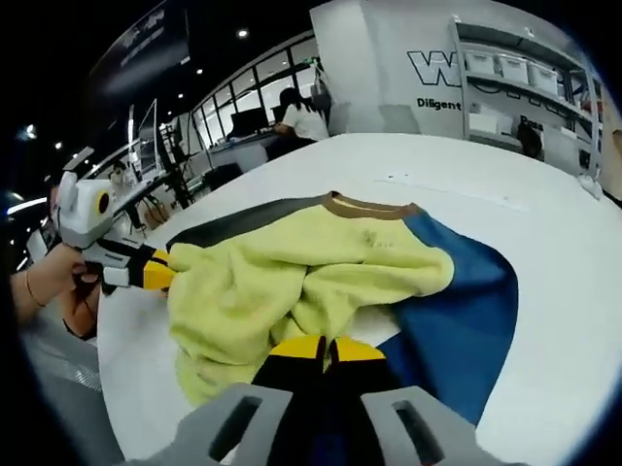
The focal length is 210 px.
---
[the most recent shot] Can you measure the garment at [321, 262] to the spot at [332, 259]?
10 mm.
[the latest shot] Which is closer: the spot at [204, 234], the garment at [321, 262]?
The garment at [321, 262].
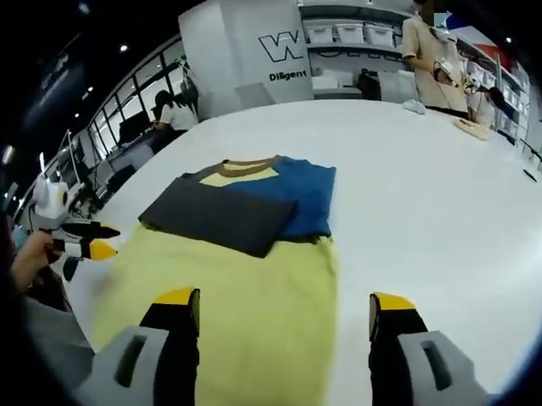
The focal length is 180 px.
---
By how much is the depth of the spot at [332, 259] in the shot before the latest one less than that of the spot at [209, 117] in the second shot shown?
1734 mm.
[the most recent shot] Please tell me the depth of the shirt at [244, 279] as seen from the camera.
171 mm.
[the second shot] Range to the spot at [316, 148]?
362 mm.
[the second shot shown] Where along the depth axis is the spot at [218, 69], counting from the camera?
1872 mm.
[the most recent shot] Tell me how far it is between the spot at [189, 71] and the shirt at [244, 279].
2763 mm.
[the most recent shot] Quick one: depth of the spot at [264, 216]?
228 mm.
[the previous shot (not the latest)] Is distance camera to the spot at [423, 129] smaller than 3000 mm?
Yes.
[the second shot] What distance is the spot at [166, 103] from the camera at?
1538 mm.
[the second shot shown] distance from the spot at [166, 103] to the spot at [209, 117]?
564 mm.
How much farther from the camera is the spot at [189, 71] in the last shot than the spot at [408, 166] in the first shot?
1422 mm.
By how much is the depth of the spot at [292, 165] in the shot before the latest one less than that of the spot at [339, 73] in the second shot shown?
1047 mm.
